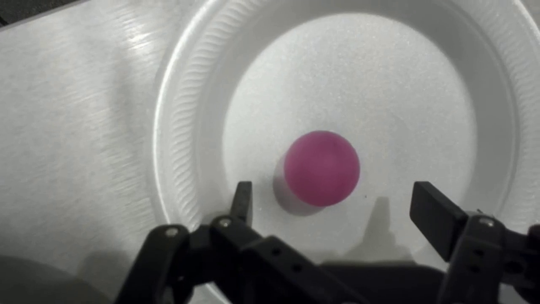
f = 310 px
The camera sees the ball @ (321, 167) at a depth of 14.8 centimetres.
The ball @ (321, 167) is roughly 3.8 centimetres across.
